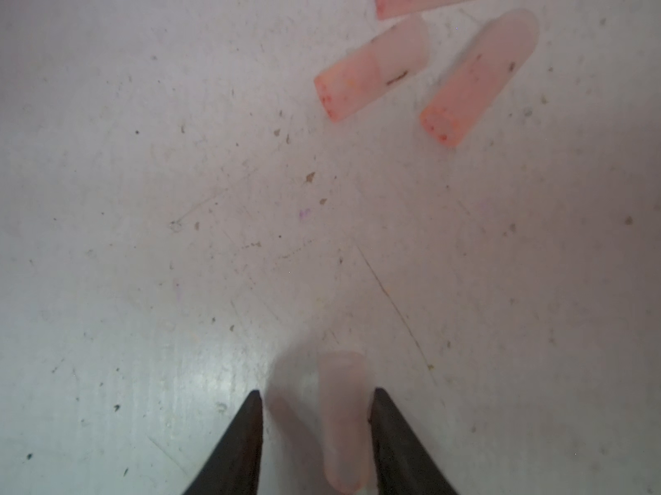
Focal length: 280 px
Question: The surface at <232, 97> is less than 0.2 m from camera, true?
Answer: yes

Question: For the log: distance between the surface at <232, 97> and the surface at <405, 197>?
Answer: 0.074 m

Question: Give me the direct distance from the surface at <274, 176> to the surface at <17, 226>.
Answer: 0.113 m

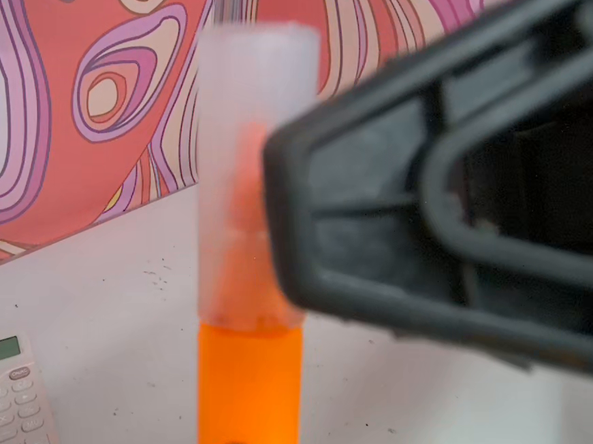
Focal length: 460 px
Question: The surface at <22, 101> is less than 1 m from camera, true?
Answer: yes

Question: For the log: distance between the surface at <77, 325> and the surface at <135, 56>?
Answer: 0.429 m

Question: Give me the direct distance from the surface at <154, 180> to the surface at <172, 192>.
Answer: 0.062 m

